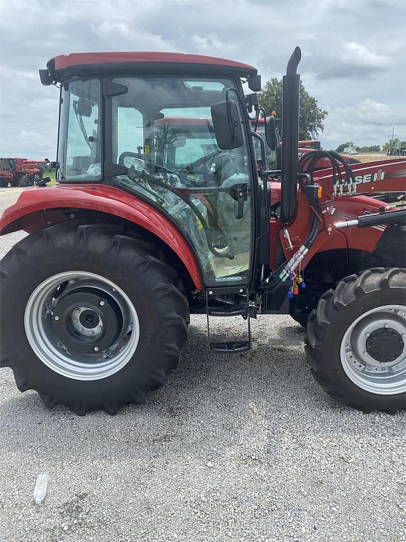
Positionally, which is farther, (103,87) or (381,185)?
(381,185)

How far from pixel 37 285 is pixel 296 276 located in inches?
68.0

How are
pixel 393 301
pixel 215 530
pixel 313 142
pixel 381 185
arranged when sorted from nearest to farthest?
pixel 215 530 → pixel 393 301 → pixel 381 185 → pixel 313 142

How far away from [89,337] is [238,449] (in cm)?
123

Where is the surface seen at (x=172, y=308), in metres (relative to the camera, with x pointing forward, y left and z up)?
(2.38, 0.19, -0.24)

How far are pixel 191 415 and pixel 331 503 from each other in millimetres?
953

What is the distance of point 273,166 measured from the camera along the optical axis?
391 cm

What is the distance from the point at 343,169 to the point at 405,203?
2.62ft

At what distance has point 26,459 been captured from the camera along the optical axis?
2.14m

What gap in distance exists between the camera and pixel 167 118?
8.04 ft

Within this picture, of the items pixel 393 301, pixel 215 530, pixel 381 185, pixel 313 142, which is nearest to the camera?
pixel 215 530

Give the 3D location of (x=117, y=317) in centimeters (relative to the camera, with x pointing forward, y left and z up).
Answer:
(255, 58, -31)

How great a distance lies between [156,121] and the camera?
2.44 metres

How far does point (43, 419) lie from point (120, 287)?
102 cm

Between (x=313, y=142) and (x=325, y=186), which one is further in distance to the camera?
(x=313, y=142)

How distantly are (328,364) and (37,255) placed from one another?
197 cm

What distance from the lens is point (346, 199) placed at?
8.88ft

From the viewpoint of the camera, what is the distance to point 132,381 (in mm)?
2453

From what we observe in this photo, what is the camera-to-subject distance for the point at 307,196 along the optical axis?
2.55 m

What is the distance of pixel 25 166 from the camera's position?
27.5 m

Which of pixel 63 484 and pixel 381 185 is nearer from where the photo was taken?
pixel 63 484

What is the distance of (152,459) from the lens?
2115mm

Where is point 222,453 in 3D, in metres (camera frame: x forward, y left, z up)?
(2.15, -0.11, -1.04)
